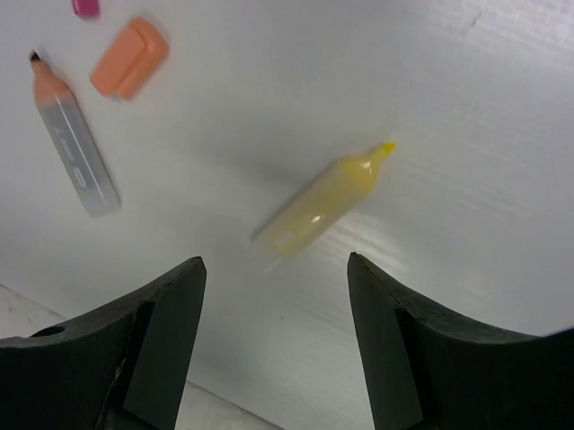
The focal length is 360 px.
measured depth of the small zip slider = not in view
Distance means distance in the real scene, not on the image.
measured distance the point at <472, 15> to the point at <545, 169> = 8.0 cm
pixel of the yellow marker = <322, 199>
